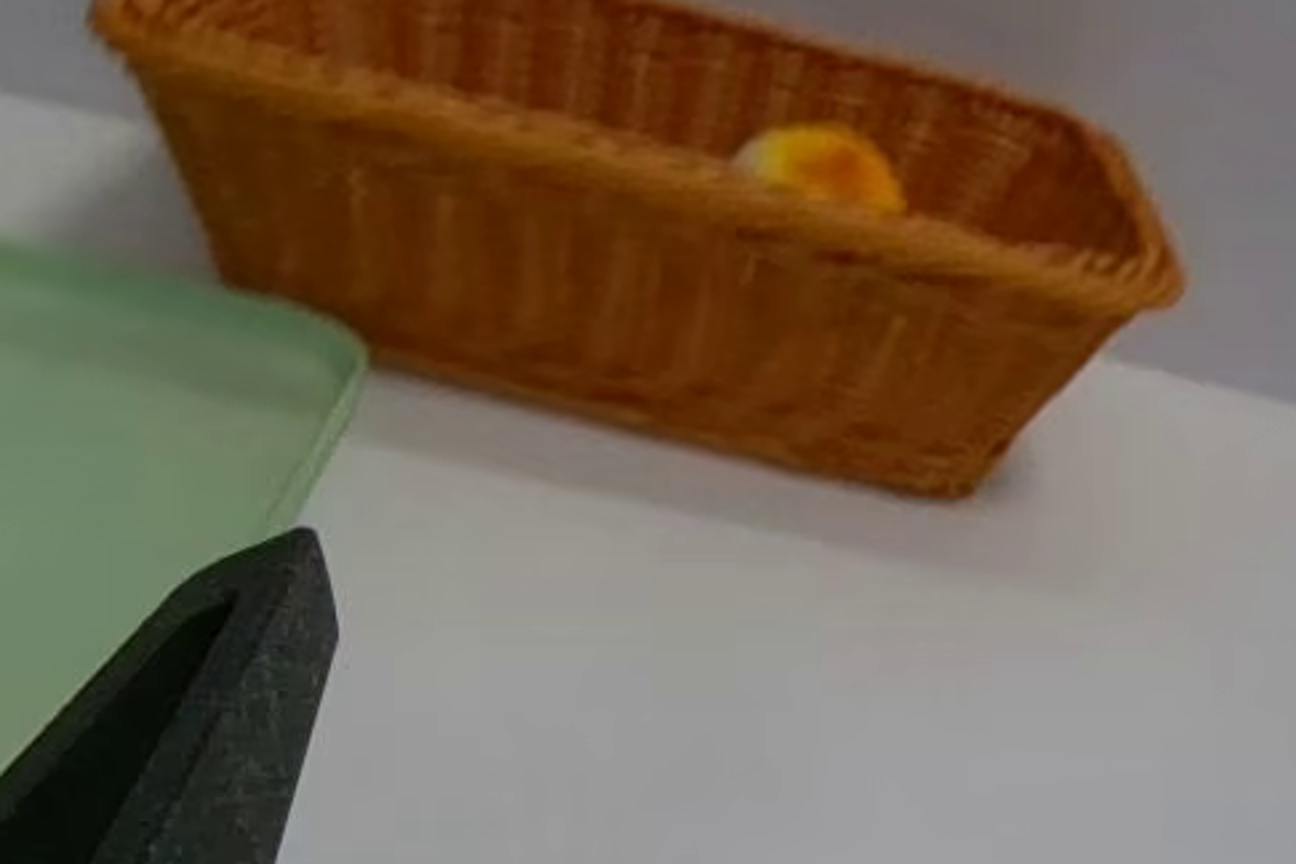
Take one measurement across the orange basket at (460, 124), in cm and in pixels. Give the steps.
Physical span ≈ 25.3 cm
Edges: (139, 82), (1110, 331)
Span in the image = √((1110 - 139)² + (331 - 82)²) = 1002 px
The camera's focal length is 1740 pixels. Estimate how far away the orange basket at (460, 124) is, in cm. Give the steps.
Distance from the camera = focal length × physical span / span in the image = 1740 × 25.3 / 1002 = 43.9 cm
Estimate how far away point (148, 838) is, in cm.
8.7
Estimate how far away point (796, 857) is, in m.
0.347
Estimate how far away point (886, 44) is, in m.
0.608
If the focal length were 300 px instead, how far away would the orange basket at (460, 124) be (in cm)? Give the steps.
Distance from the camera = focal length × physical span / span in the image = 300 × 25.3 / 1002 = 7.6 cm
